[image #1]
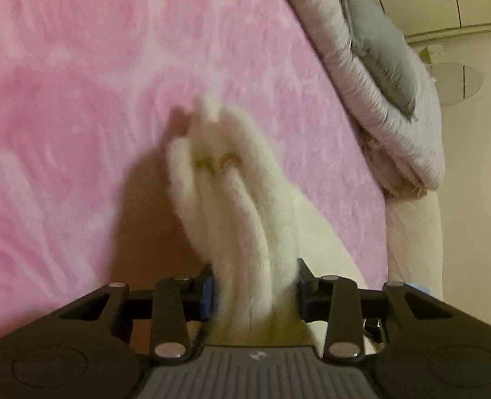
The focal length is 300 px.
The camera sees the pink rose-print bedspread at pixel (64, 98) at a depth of 16cm.
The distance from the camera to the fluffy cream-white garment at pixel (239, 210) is 13cm.
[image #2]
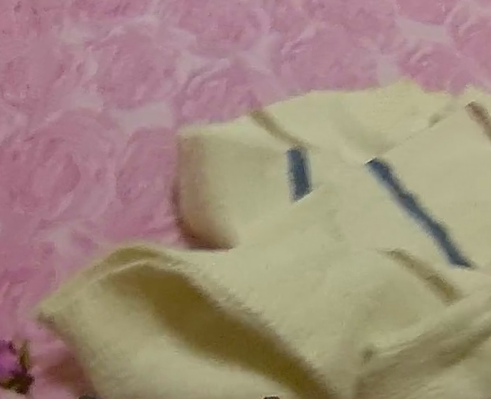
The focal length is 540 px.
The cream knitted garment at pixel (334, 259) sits 37cm from the camera.
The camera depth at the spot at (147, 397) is 33cm.
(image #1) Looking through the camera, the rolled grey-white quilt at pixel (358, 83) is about 77cm away.
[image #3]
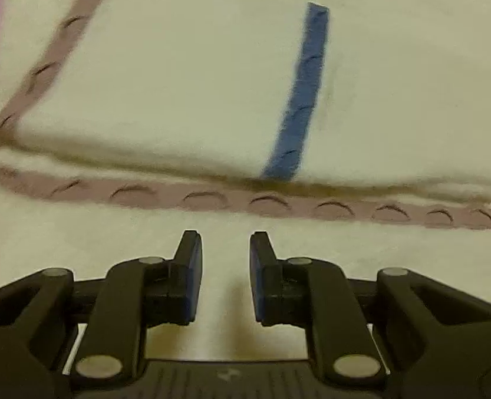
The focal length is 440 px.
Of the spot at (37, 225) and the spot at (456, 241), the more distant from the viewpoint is the spot at (456, 241).
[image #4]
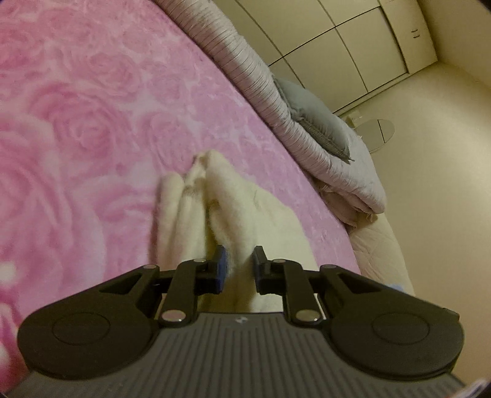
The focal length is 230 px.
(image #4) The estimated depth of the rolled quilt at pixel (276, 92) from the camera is 74cm.
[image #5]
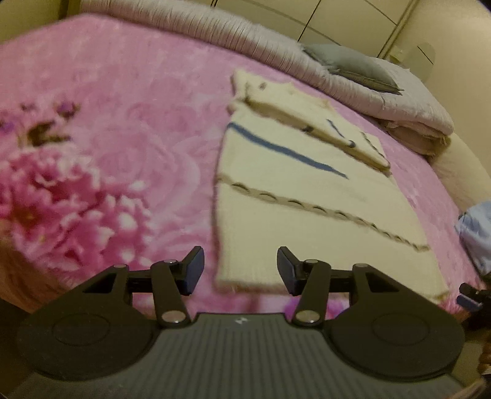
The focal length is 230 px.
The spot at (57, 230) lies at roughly 15cm from the camera.
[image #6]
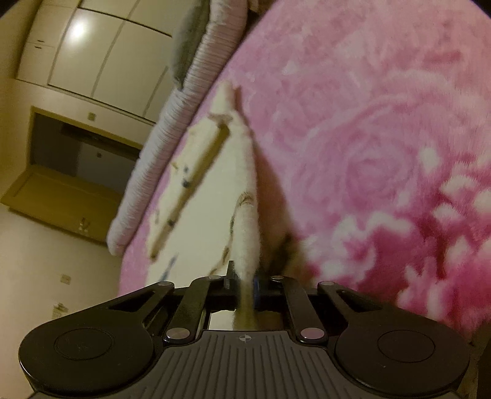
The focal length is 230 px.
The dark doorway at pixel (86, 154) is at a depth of 251cm.
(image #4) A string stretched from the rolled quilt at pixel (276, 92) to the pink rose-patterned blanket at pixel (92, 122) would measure 70cm.
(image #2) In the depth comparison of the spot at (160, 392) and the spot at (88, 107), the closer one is the spot at (160, 392).
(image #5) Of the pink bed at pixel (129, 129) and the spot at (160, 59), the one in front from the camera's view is the pink bed at pixel (129, 129).
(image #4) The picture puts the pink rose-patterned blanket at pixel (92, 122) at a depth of 17cm.
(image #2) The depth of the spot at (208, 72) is 56cm.
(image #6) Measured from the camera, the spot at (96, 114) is 172cm away.
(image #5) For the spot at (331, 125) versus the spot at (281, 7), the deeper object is the spot at (281, 7).
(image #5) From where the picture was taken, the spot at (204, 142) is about 30cm away.
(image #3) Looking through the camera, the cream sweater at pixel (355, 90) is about 26cm away.
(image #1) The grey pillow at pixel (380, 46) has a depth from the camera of 73cm.
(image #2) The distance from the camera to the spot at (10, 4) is 61cm.
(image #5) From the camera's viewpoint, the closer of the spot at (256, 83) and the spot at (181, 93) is the spot at (181, 93).
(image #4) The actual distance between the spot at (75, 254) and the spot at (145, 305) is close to 8cm.
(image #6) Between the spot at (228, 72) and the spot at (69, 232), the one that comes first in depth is the spot at (228, 72).
